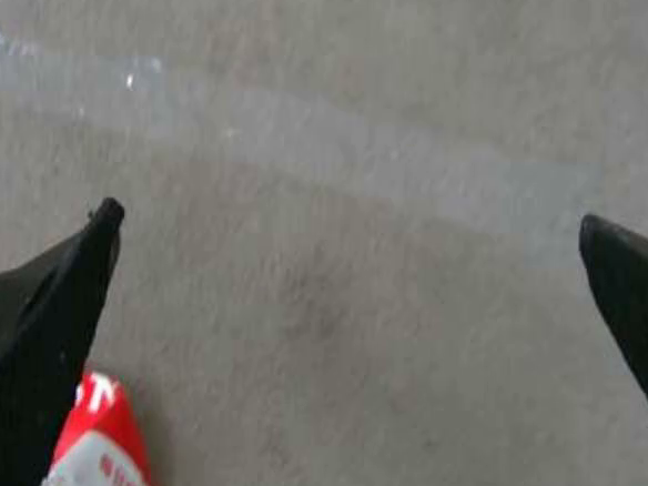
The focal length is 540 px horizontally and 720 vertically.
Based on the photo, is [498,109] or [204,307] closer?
[204,307]

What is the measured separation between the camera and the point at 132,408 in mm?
260

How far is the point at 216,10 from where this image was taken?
352 mm

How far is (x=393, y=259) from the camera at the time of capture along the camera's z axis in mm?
295

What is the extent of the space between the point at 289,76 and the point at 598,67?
19.8 cm

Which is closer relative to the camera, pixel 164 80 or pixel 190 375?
pixel 190 375

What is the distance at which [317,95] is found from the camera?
0.331 m

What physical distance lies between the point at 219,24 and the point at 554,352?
24.6cm

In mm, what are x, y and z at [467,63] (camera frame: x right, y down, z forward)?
(91, -85, 346)

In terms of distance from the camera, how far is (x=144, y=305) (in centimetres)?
27.8

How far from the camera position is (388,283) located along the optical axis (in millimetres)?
290

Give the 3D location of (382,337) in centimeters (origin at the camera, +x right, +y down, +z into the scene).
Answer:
(3.0, 3.7, 27.9)

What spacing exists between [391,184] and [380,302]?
2.19 inches

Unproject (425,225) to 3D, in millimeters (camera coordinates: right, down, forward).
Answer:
(56, -7, 304)

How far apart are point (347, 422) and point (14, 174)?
0.212m

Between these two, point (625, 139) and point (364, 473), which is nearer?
point (364, 473)

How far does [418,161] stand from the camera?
1.046 feet

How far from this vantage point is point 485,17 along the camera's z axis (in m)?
0.361

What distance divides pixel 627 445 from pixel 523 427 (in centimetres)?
5.1

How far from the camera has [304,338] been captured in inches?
10.89

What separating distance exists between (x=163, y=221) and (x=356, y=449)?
0.450 feet
